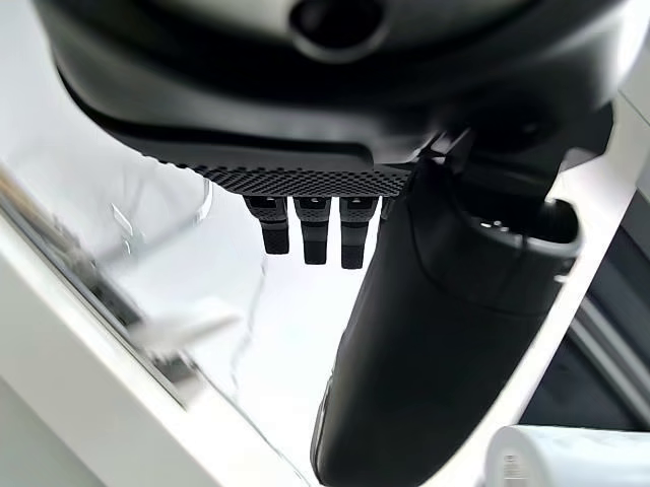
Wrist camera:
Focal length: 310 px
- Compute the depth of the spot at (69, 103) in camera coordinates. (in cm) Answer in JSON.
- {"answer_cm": 74.2}
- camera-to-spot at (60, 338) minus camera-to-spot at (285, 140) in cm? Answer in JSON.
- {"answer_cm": 13.2}
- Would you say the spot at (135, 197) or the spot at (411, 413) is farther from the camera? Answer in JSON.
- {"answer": "spot at (135, 197)"}
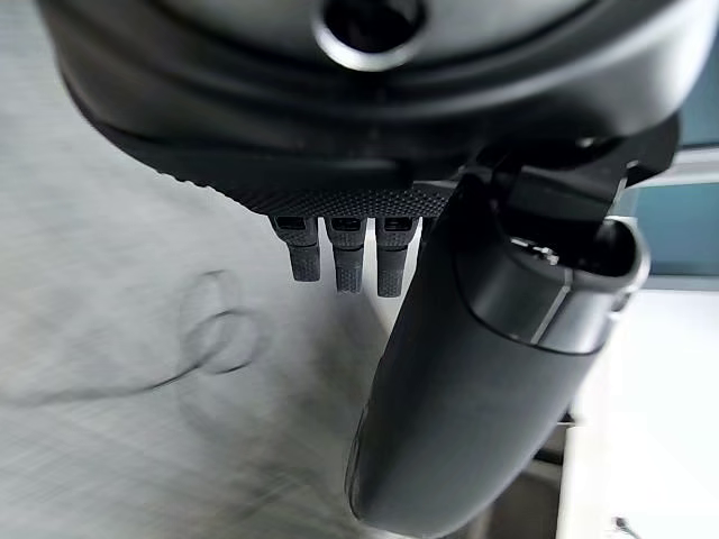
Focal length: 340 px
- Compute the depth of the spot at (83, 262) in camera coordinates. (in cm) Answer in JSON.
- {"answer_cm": 56.7}
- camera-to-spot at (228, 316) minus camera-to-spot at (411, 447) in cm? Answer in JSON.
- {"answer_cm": 72.2}
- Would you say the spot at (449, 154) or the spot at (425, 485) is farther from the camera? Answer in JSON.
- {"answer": "spot at (425, 485)"}
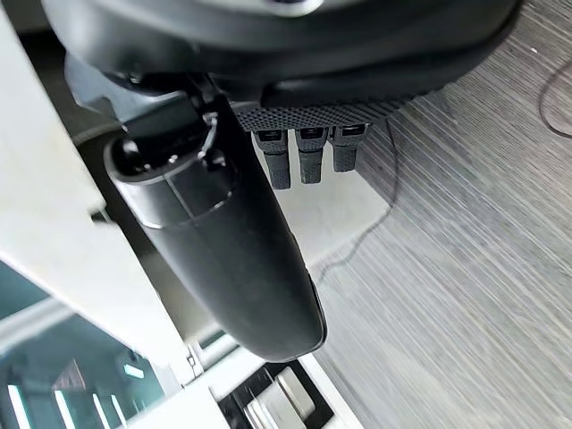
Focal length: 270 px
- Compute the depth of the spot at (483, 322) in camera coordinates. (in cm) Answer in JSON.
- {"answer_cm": 79.6}
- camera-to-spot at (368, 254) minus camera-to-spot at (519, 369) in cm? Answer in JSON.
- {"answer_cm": 35.1}
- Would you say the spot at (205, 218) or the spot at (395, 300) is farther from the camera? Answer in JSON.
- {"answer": "spot at (395, 300)"}
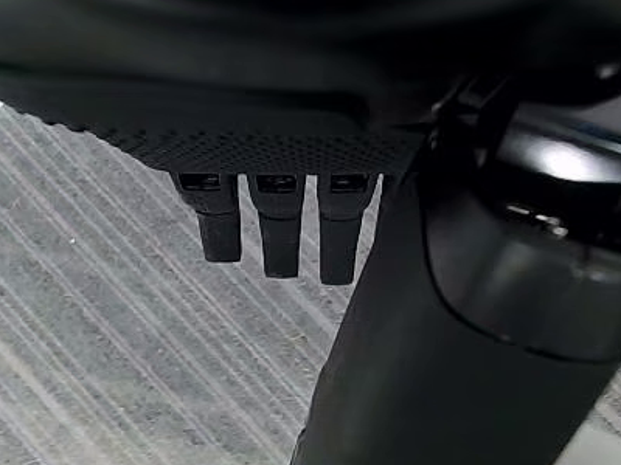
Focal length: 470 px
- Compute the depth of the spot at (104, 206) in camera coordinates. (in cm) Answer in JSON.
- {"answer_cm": 58.4}
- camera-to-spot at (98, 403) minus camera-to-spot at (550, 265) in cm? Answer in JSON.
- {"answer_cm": 48.9}
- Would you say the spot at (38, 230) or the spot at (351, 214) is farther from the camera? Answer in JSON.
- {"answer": "spot at (38, 230)"}
